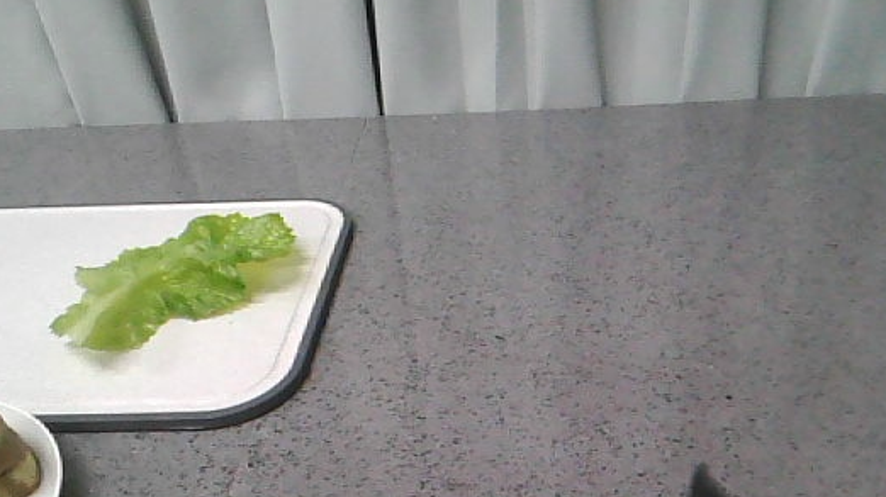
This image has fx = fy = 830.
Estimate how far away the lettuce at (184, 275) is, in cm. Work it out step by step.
Physical size ≈ 14.9 cm
Edges: (51, 329), (292, 232)
Size in pixels = sqrt((292 - 51)^2 + (329 - 232)^2) = 260 px
Depth = focal length * physical size / size in pixels = 830 * 14.9 / 260 = 47.6 cm
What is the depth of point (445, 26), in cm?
73.2
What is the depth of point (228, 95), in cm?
77.3
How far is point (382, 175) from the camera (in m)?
0.66
